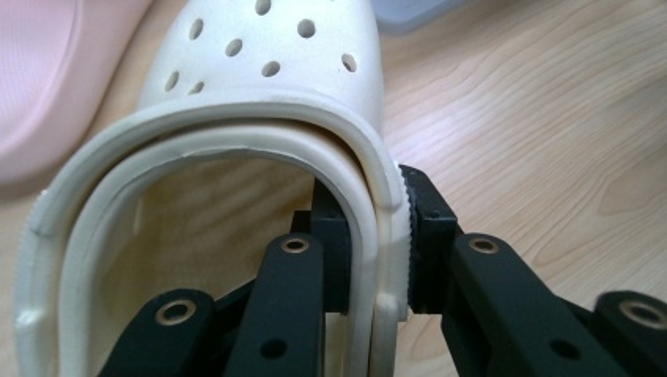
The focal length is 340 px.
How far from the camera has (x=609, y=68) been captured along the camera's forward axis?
252 millimetres

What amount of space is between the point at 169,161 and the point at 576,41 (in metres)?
0.305

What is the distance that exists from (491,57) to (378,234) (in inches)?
8.50

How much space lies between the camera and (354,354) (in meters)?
0.085

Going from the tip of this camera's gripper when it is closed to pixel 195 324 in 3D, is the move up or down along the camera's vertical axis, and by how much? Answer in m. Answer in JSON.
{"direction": "down", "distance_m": 0.021}

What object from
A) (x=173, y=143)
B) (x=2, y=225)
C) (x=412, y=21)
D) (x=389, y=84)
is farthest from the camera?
(x=412, y=21)

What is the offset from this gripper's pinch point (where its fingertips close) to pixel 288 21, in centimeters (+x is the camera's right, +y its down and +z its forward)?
(-2.6, -6.1, 0.9)

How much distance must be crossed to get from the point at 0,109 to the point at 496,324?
0.219 metres

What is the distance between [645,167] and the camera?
224 mm

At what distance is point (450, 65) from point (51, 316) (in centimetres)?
24.4

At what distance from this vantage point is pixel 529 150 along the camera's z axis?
218mm

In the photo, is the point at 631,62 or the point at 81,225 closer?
the point at 81,225

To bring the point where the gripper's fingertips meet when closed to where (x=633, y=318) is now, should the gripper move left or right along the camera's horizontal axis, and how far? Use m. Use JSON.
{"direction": "right", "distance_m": 0.041}

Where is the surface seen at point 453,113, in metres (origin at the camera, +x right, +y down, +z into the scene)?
(0.078, -0.049, 0.222)

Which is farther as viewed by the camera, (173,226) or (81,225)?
(173,226)

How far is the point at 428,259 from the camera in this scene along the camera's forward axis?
84 mm

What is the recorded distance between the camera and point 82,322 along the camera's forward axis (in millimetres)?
84

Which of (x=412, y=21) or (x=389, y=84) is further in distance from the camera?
(x=412, y=21)

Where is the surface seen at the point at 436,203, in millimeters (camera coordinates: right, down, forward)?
(27, 4, 89)

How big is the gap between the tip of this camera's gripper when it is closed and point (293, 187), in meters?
0.084

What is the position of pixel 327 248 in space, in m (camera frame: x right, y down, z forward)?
(-0.001, 0.014, 0.082)

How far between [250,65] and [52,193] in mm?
63

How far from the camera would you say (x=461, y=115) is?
0.222 meters

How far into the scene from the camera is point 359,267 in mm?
83

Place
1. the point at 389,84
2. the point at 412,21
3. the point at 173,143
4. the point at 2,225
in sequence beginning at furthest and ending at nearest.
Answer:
the point at 412,21 > the point at 389,84 > the point at 2,225 > the point at 173,143

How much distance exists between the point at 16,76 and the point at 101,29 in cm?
4.8

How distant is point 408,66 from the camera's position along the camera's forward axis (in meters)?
0.231
